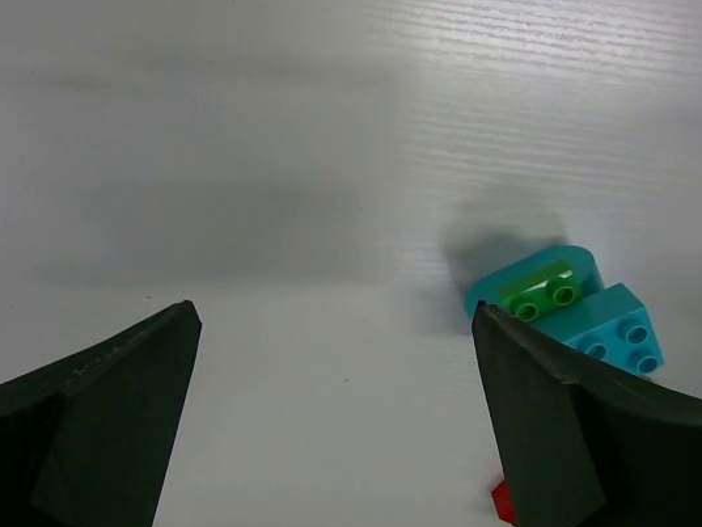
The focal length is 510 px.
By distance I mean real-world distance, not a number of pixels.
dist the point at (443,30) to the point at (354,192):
7.8 cm
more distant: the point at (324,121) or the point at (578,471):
The point at (324,121)
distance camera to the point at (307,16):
20.4 cm
